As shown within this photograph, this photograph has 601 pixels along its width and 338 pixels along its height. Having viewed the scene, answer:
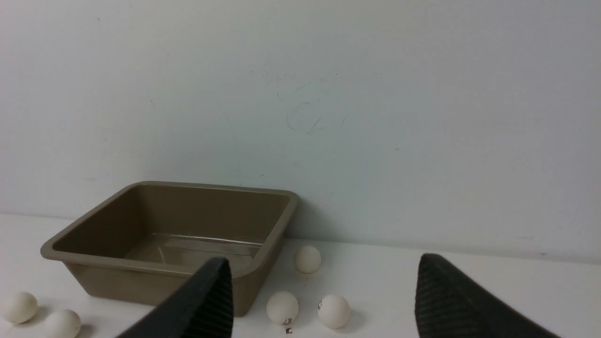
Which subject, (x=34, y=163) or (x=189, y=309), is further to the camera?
(x=34, y=163)

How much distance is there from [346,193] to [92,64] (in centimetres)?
44.8

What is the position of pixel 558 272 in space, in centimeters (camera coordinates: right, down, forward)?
(35.2, 13.6, 60.7)

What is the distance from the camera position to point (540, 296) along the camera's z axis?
0.563 meters

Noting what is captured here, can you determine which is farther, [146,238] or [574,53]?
[146,238]

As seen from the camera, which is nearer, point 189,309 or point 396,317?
point 189,309

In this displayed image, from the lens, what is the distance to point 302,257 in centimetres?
61.7

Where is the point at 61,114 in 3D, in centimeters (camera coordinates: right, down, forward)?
(-42.2, -10.6, 72.7)

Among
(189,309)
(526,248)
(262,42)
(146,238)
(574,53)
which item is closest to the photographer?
(189,309)

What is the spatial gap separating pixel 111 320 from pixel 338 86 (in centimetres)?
43.6

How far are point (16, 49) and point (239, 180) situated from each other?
1.376 feet

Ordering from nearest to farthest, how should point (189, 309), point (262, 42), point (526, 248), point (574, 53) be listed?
point (189, 309), point (574, 53), point (262, 42), point (526, 248)

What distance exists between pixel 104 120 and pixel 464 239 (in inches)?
24.09

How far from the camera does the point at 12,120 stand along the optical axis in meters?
0.756

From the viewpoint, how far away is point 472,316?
0.083m

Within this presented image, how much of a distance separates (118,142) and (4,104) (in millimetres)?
220

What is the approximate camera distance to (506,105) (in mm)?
562

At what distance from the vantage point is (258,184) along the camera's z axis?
0.698m

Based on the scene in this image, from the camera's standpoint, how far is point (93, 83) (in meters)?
0.687

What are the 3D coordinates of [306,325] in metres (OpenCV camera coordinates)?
(-0.004, 0.186, 0.535)

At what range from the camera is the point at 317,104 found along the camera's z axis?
24.34 inches

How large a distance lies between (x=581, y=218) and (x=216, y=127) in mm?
549

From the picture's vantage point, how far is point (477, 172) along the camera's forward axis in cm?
60.8
